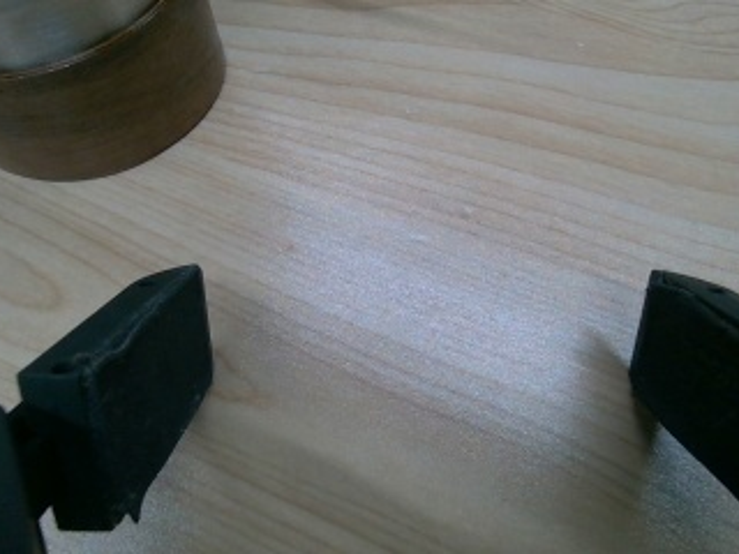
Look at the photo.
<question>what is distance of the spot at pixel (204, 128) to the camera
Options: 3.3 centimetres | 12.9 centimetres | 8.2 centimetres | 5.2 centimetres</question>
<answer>12.9 centimetres</answer>
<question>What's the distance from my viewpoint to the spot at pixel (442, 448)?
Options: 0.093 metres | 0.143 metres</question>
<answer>0.093 metres</answer>
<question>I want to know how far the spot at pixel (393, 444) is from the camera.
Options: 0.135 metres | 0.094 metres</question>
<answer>0.094 metres</answer>
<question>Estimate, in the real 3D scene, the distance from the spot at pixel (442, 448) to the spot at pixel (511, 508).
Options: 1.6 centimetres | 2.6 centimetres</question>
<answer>1.6 centimetres</answer>
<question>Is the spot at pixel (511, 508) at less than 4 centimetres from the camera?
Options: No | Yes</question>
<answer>No</answer>
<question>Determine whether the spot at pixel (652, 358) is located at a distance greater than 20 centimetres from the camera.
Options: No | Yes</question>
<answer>No</answer>
